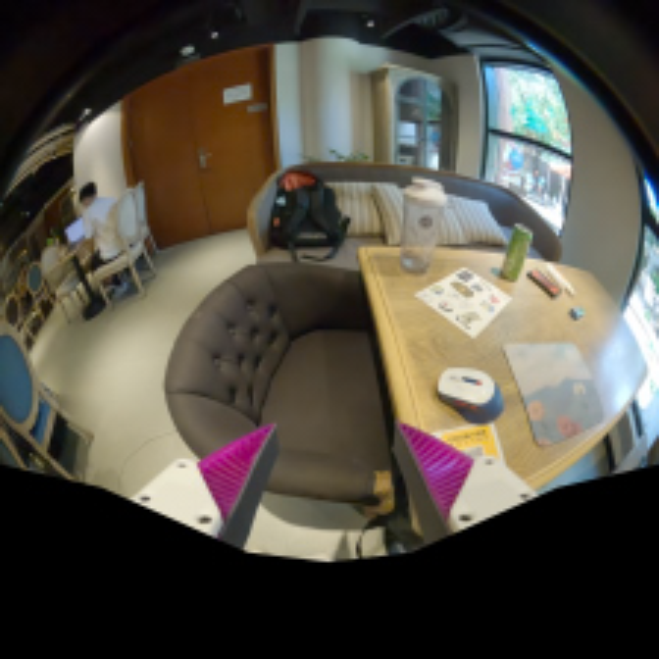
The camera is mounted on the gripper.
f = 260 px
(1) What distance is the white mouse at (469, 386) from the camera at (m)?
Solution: 0.307 metres
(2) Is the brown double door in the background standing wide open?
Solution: No, the brown door is closed.
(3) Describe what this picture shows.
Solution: A wide fisheye view of a café-like room shows a dark tufted armchair beside a wooden table holding a bottle, a mouse and other small items, with a sofa and backpack behind and a person seated at another table on the left.
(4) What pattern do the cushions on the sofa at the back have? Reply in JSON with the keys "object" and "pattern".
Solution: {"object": "sofa cushions", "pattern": "striped"}
